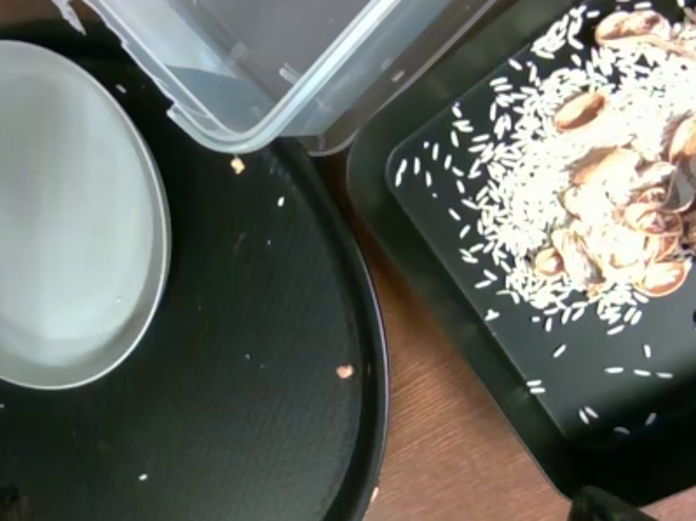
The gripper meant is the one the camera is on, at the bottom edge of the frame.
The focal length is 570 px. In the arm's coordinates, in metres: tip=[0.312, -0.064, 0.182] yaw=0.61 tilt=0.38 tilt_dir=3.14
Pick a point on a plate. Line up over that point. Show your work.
Plate: pixel (28, 222)
Where the gripper would land: (417, 300)
Error right in the image ≈ -0.220 m
Error up in the image ≈ 0.031 m
Image right, in the arm's axes = (cos(yaw), sin(yaw)) = (cos(0.61), sin(0.61)) = (0.820, 0.573)
Image up, in the arm's axes = (-sin(yaw), cos(yaw)) = (-0.573, 0.820)
Move = error right * image right + error up * image up = -0.220 * (0.820, 0.573) + 0.031 * (-0.573, 0.820) = (-0.198, -0.101) m
New position = tip + move = (0.312, -0.064) + (-0.198, -0.101) = (0.114, -0.165) m
Distance to move = sqrt((-0.198)^2 + (-0.101)^2) = 0.222 m
Lined up already (within 0.02 m)? 0.222 >= 0.02, so no
